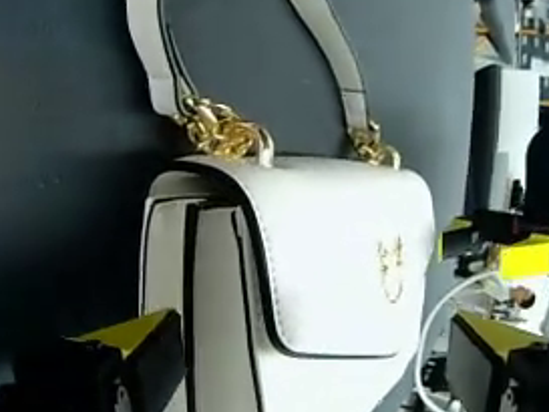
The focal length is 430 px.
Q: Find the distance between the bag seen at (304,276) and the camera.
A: About 0.137 m
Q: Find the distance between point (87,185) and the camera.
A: About 0.125 m
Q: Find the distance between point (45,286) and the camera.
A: About 0.116 m
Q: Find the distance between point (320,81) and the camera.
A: About 0.237 m
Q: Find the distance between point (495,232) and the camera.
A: About 0.310 m
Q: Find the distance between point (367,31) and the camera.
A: About 0.281 m
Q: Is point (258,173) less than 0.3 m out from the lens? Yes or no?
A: Yes
